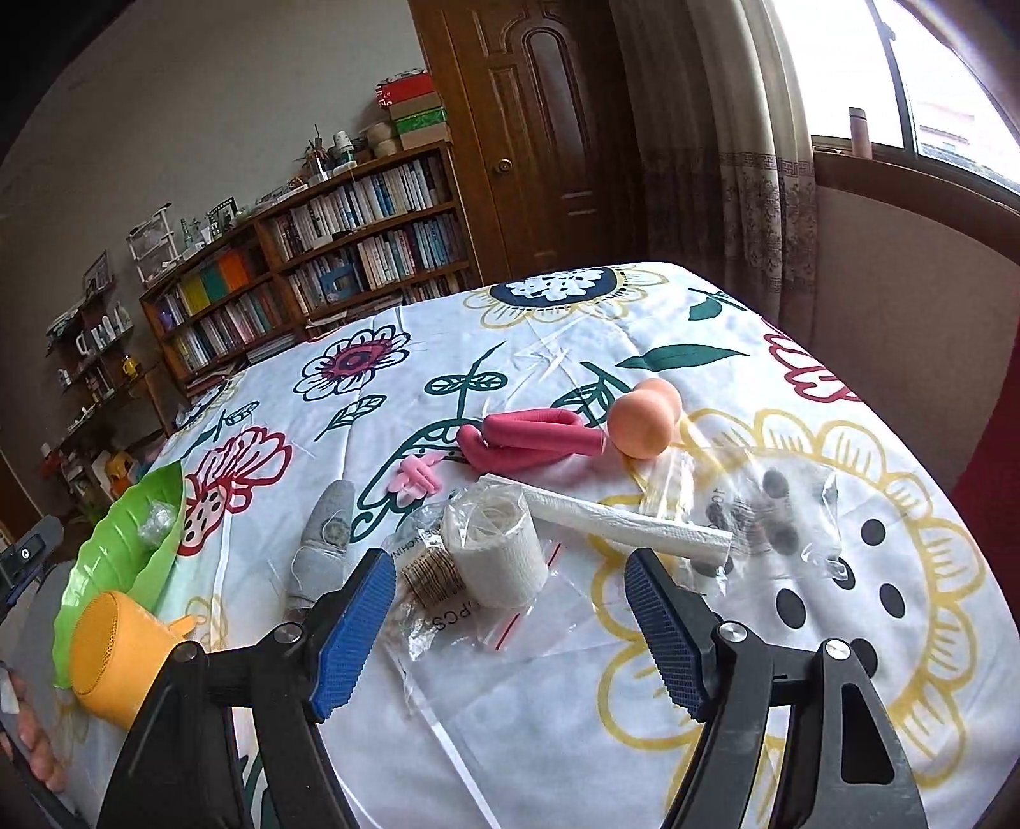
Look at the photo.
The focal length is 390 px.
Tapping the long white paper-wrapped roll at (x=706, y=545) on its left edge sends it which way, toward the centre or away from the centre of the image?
Away from the centre

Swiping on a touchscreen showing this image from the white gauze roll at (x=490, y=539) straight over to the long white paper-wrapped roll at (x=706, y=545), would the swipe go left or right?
Right

